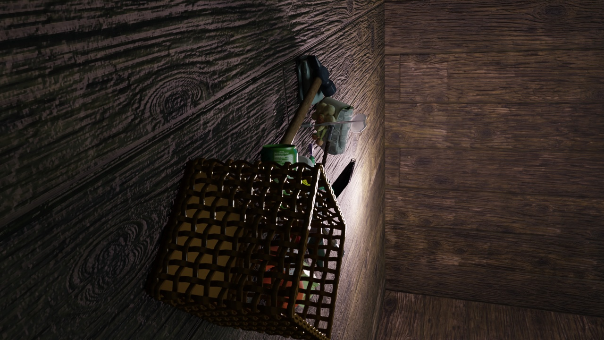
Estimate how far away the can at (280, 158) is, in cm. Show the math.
Opposite edges: (284, 144), (284, 196)
Real span ≈ 11.4 cm
Span in the image = 196 - 144 = 52 px
Focal length ≈ 430 px
Distance = focal length * real span / span in the image = 430 * 11.4 / 52 = 94.3 cm
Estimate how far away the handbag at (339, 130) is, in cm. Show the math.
Opposite edges: (332, 97), (332, 154)
Real span ≈ 17.5 cm
Span in the image = 154 - 97 = 57 px
Distance = focal length * real span / span in the image = 430 * 17.5 / 57 = 132.0 cm
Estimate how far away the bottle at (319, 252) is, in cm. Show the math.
Opposite edges: (321, 238), (320, 267)
Real span ≈ 9.2 cm
Span in the image = sqrt((321 - 320)^2 + (267 - 238)^2) = 29 px
Distance = focal length * real span / span in the image = 430 * 9.2 / 29 = 136.4 cm
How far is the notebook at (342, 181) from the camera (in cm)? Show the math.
Opposite edges: (355, 162), (333, 192)
Real span ≈ 12.1 cm
Span in the image = sqrt((355 - 333)^2 + (192 - 162)^2) = 37 px
Distance = focal length * real span / span in the image = 430 * 12.1 / 37 = 140.6 cm
